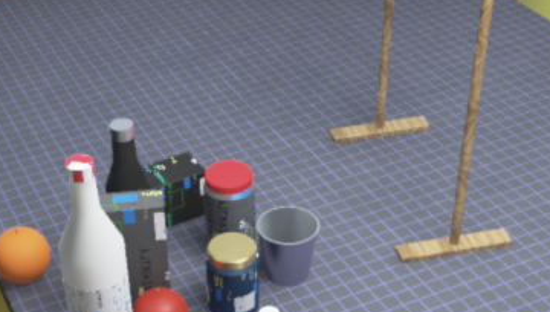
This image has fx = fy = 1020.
As the crow flies, point (199,205) to the jar seen at (232,276) is 0.25 m.
The jar seen at (232,276) appears at a camera distance of 1.27 m.
The depth at point (274,243) is 1.33 m.
